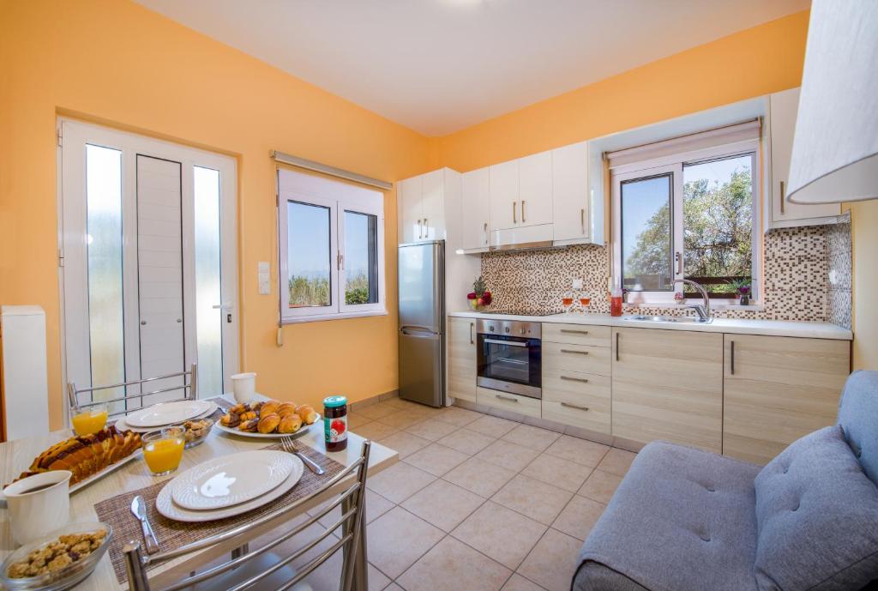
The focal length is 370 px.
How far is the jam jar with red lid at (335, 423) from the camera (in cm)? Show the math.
Endpoints: (334, 395), (336, 451)
Actual span ≈ 16.6 cm
Span in pixels = √((336 − 334)² + (451 − 395)²) = 56 px
Depth = focal length × actual span ÷ span in pixels = 370 × 16.6 ÷ 56 = 109.7 cm
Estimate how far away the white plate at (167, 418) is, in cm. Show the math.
Endpoints: (117, 427), (215, 402)
Actual span ≈ 34.2 cm
Span in pixels = √((215 − 117)² + (427 − 402)²) = 101 px
Depth = focal length × actual span ÷ span in pixels = 370 × 34.2 ÷ 101 = 125.3 cm
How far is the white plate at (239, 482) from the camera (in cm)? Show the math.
Endpoints: (155, 507), (303, 465)
Actual span ≈ 33.3 cm
Span in pixels = √((303 − 155)² + (507 − 465)²) = 154 px
Depth = focal length × actual span ÷ span in pixels = 370 × 33.3 ÷ 154 = 80.0 cm
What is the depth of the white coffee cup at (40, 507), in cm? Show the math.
Endpoints: (33, 475), (32, 542)
Actual span ≈ 13.1 cm
Span in pixels = √((33 − 32)² + (542 − 475)²) = 67 px
Depth = focal length × actual span ÷ span in pixels = 370 × 13.1 ÷ 67 = 72.3 cm
